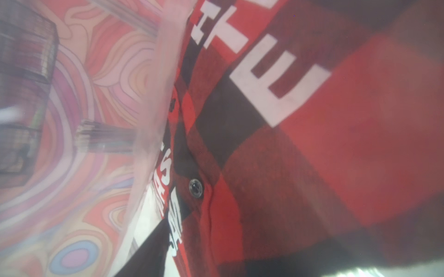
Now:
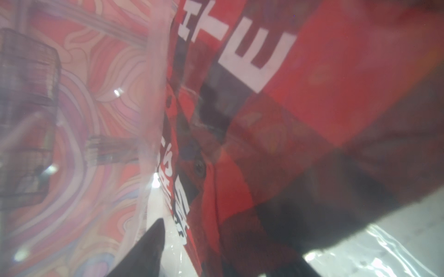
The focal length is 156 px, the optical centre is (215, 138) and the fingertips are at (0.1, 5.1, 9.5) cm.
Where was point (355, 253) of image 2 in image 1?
out of view
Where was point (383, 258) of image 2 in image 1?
out of view
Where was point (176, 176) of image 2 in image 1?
[173, 187]
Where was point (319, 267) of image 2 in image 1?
out of view
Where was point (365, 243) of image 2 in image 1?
out of view
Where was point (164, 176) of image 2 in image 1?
[159, 183]
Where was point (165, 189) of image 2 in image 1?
[159, 195]
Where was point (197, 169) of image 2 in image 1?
[193, 188]
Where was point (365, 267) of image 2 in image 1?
out of view
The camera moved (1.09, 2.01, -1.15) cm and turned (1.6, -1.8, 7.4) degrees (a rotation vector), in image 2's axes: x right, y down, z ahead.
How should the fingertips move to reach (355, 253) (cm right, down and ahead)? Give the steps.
In image 1: out of view, so can't triangulate
Estimated depth ≈ 12.7 cm
Right of the camera ≈ 11.5 cm
Down from the camera ≈ 8.8 cm
From the fingertips = (right, down, depth) - fingertips = (11.5, 8.8, 12.7) - (0.1, 5.1, 9.5) = (11.4, 3.7, 3.2) cm
Between the fingers? no
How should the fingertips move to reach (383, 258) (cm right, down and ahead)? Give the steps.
In image 1: out of view, so can't triangulate
Estimated depth ≈ 11.5 cm
Right of the camera ≈ 12.5 cm
Down from the camera ≈ 8.3 cm
From the fingertips = (right, down, depth) - fingertips = (12.5, 8.3, 11.5) - (0.1, 5.1, 9.5) = (12.4, 3.2, 2.0) cm
Between the fingers? no
